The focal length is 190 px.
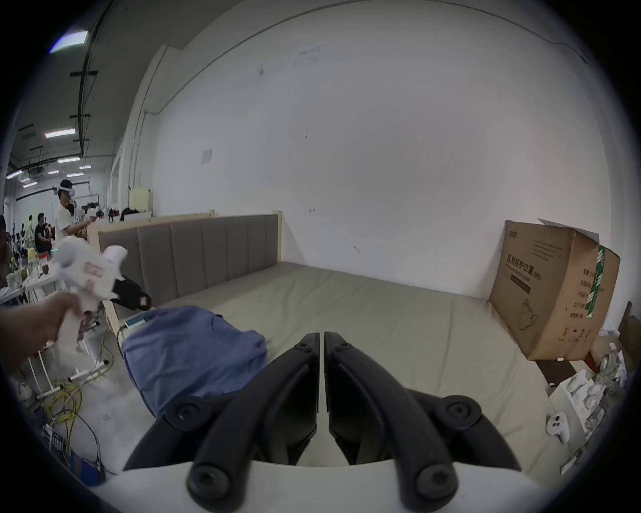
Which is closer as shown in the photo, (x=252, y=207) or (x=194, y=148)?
(x=252, y=207)

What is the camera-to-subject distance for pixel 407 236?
1035 mm

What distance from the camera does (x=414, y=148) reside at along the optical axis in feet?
2.95

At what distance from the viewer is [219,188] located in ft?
5.42

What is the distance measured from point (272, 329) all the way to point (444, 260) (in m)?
0.99

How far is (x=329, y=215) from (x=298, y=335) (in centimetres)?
84.2

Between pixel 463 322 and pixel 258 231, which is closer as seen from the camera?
pixel 463 322

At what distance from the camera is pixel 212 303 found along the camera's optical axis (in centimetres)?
71.3

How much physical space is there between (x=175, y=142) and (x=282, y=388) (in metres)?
3.48

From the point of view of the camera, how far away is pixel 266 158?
4.430ft

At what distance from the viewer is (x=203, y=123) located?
1.64 meters

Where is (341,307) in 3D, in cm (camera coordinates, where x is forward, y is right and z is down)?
(78.1, 9.0, 21.6)

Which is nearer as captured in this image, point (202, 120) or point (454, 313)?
point (454, 313)

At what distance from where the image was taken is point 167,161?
2219 millimetres

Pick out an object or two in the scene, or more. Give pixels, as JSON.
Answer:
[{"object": "cardboard box", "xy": [552, 289]}]

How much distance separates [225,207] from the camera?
165.7cm

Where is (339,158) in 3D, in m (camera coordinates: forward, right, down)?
(1.112, 0.122, -0.632)

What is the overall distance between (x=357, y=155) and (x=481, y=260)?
3.237 feet
